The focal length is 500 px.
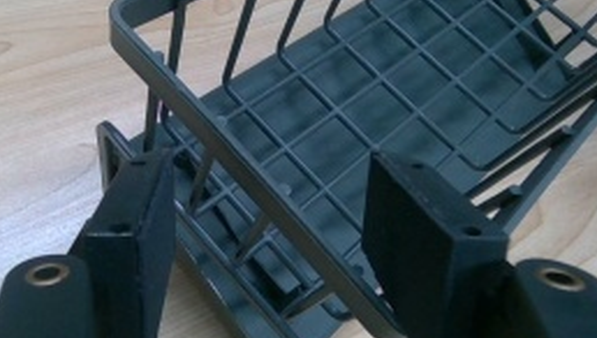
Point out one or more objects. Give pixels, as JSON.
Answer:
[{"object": "rack", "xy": [380, 79]}]

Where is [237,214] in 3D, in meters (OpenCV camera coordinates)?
(-0.023, 0.016, 0.183)

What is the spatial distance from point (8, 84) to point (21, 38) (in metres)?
0.026

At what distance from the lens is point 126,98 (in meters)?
0.211

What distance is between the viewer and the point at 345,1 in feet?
0.934

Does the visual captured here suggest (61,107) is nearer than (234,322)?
No

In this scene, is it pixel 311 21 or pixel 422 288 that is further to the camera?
pixel 311 21

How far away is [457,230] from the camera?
0.076 m

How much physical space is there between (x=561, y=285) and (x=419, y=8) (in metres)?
0.214

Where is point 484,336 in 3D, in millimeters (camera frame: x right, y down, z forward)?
(26, 24, 77)

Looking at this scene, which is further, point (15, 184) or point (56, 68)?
point (56, 68)

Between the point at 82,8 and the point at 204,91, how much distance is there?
73 millimetres

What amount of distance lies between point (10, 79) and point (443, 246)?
19.3 centimetres

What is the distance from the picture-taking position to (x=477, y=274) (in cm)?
7.5

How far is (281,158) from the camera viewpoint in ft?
0.664

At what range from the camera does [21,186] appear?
17.8 centimetres

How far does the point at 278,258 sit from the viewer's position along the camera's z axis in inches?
7.12

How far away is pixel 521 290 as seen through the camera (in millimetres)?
69
